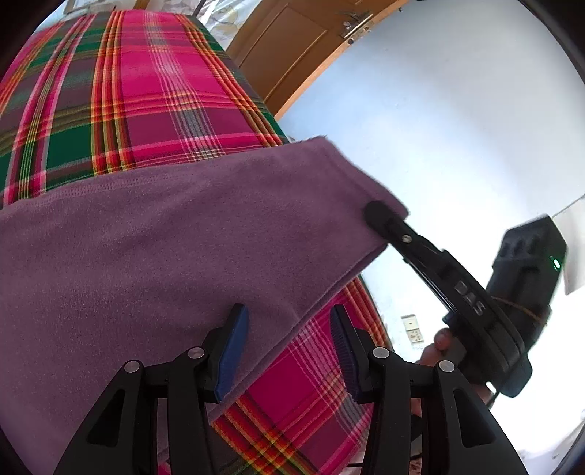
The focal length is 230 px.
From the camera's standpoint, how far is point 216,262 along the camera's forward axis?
0.124m

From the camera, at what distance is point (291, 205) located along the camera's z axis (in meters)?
0.169

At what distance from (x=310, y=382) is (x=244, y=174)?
0.168 m

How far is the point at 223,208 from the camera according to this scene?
141 millimetres

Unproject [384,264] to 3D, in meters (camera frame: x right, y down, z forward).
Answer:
(0.529, 0.077, 1.201)

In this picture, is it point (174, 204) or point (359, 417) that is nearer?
point (174, 204)

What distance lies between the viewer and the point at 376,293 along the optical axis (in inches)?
50.62

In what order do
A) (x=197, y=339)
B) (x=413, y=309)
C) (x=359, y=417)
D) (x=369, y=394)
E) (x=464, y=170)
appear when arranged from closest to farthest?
(x=369, y=394) → (x=197, y=339) → (x=359, y=417) → (x=464, y=170) → (x=413, y=309)

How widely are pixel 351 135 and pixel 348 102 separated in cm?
19.9

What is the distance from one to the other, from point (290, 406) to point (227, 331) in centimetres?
9.5

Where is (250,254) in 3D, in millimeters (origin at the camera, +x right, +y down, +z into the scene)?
(-26, 2, 139)

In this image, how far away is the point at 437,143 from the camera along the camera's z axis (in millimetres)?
811

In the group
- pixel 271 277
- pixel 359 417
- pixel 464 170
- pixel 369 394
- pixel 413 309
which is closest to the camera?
pixel 369 394

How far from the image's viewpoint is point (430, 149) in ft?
2.771

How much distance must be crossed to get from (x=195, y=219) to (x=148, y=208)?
3.1cm

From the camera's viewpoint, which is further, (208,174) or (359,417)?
(359,417)

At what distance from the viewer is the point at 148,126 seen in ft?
0.450

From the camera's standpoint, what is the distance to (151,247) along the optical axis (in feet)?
0.351

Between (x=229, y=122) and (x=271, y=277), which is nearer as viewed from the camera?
(x=271, y=277)

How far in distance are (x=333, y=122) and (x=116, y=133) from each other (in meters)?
1.241

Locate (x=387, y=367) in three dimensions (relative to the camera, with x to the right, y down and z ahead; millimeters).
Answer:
(34, 41, 67)

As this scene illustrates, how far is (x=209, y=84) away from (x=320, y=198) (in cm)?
19.1

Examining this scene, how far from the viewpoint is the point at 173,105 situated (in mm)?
158
